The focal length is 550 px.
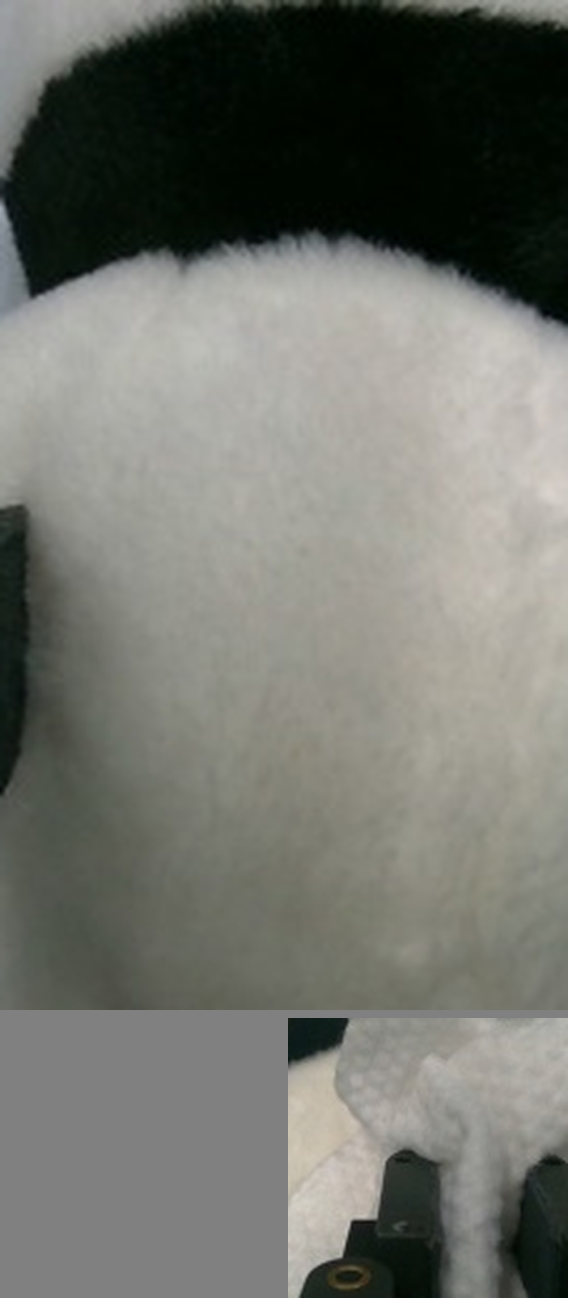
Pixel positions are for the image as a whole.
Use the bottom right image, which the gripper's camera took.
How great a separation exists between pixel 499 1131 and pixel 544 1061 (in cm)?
1.4

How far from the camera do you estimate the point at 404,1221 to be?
77 millimetres

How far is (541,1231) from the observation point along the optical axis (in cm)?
8.1

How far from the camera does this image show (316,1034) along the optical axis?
15.3 cm

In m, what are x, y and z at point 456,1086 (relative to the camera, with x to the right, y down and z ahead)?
(0.005, -0.012, 0.094)

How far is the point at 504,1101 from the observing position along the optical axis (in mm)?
95

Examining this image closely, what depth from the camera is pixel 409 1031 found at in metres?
0.102

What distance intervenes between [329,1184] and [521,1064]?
4.3 centimetres

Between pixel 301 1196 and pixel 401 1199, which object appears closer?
pixel 401 1199

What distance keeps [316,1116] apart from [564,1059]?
0.072m

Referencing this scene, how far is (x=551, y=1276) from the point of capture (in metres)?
0.076

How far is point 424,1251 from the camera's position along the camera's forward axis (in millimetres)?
74

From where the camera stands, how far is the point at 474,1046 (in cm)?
10.0

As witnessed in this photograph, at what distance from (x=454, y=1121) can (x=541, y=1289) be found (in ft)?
0.102

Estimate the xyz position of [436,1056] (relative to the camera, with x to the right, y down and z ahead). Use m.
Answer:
(0.002, -0.019, 0.103)
